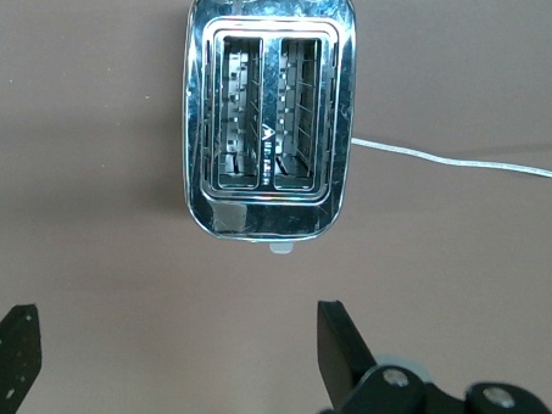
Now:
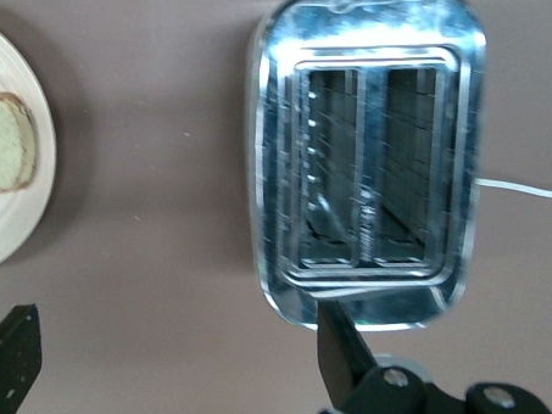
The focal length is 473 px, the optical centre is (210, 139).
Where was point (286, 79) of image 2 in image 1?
[208, 42]
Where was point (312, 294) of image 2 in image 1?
[224, 209]
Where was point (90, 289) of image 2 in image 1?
[62, 226]
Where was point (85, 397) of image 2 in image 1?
[54, 321]
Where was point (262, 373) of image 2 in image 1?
[204, 305]
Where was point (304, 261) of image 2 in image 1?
[219, 184]
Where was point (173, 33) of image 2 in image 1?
[139, 13]
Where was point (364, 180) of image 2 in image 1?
[266, 122]
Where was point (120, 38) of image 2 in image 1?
[95, 15]
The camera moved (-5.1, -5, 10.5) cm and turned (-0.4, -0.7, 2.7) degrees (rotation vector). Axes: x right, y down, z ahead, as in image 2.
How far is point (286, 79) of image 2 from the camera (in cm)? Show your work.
Same point in image 1: (208, 42)
Lens distortion: small
Without the rotation = (208, 42) rotated by (0.4, 0.7, -2.7) degrees = (209, 39)
Parallax in x = 209 - 286 = -77 px
Pixels from centre = 209 - 210 = -1 px
Depth = (focal length * move right - pixels from centre * move ahead) / parallax = (473 * (-5.1) - (-1) * 10.5) / (-77) = (-2412.3 - (-10.5)) / (-77) = -2401.8 / (-77) = 31.2 cm
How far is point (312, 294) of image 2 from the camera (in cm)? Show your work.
Same point in image 1: (224, 209)
Lens distortion: small
Without the rotation = (224, 209) rotated by (0.4, 0.7, -2.7) degrees = (233, 205)
Parallax in y = 205 - 294 = -89 px
Pixels from centre = 205 - 139 = 66 px
Depth = (focal length * move down - pixels from centre * move ahead) / parallax = (473 * (-5) - 66 * 10.5) / (-89) = (-2365 - 693) / (-89) = -3058 / (-89) = 34.4 cm
